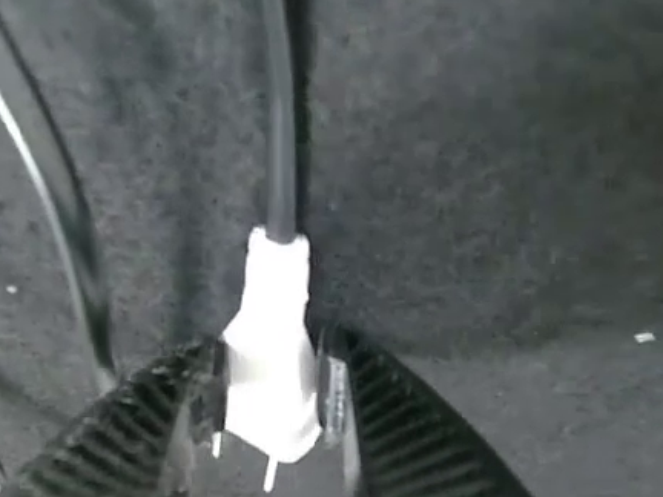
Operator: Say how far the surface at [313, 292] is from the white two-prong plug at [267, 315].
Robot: 1 cm
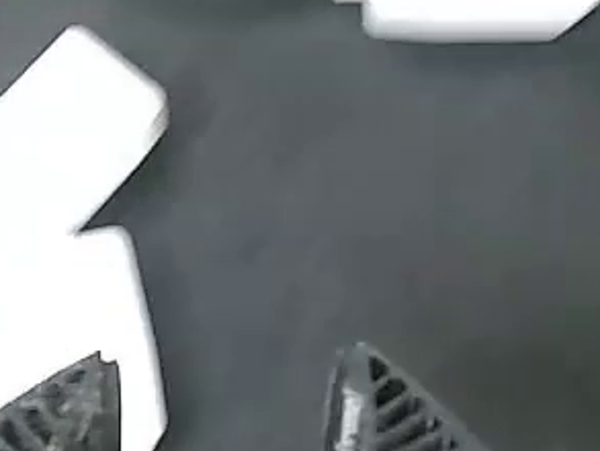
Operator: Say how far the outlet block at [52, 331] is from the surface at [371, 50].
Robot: 10 cm
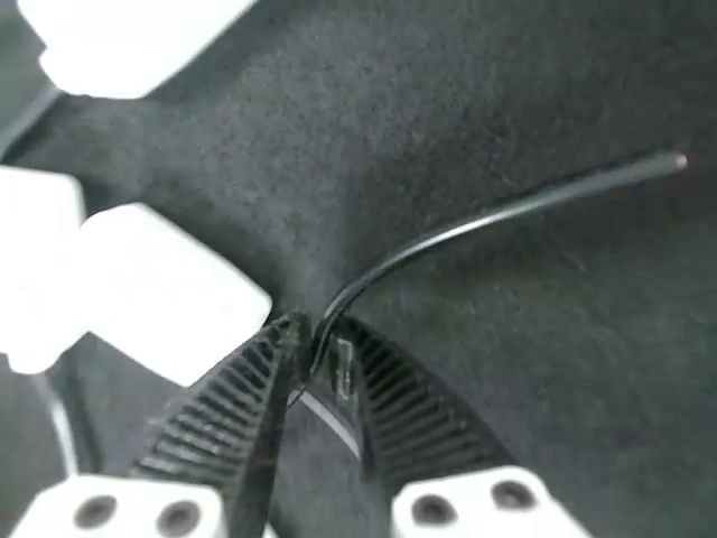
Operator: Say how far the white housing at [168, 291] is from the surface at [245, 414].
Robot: 5 cm
